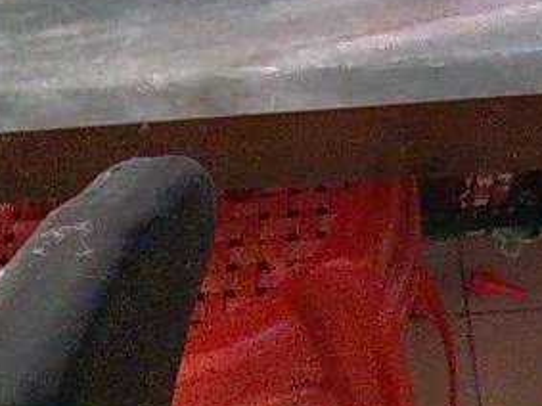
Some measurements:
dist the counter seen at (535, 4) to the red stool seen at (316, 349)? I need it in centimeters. 32.6 centimeters
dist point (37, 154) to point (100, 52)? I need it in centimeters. 3.3 centimeters
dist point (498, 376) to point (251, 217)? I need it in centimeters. 50.2 centimeters
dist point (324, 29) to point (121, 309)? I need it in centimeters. 13.2 centimeters
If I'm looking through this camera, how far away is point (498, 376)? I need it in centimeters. 86.8 centimeters
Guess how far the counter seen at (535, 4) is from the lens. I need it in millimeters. 186 millimeters
